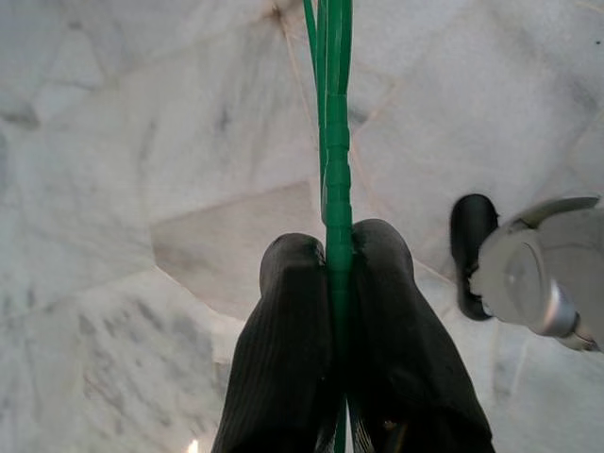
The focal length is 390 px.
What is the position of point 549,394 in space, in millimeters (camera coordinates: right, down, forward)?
(378, 256, 596)

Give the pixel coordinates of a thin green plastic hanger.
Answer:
(332, 112)

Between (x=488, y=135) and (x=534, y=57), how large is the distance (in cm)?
13.2

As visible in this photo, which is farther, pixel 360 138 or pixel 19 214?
pixel 19 214

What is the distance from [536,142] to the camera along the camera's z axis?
0.586 metres

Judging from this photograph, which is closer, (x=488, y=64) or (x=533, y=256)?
(x=533, y=256)

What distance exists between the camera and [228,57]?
2.333 ft

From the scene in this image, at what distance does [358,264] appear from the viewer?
7.6 centimetres

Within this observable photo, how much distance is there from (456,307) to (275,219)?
338 millimetres

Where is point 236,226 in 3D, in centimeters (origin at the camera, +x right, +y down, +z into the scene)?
(-12.8, -0.2, 72.0)

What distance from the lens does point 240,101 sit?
0.708 metres

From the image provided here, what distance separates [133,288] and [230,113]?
1.319 feet

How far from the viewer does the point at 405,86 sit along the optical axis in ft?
2.061

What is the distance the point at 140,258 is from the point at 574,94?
80.6cm

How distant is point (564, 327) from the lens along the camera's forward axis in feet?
0.875

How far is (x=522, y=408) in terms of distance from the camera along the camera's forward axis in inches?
23.81

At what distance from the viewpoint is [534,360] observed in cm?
59.8
